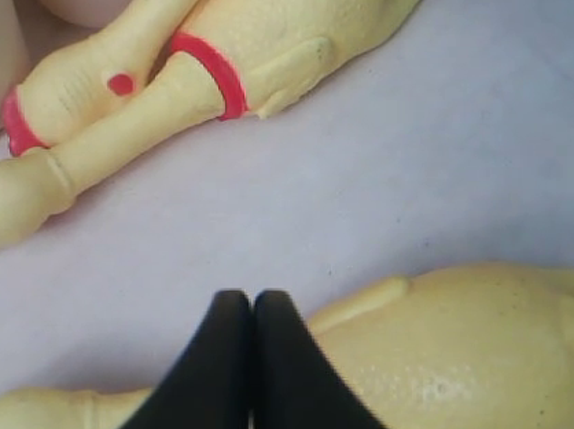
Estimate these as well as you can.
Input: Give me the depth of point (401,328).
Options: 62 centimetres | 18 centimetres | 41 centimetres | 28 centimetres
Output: 28 centimetres
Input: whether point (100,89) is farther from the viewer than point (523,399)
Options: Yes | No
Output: Yes
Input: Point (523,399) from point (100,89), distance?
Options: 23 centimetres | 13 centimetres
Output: 23 centimetres
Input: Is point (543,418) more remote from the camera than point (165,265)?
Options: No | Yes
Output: No
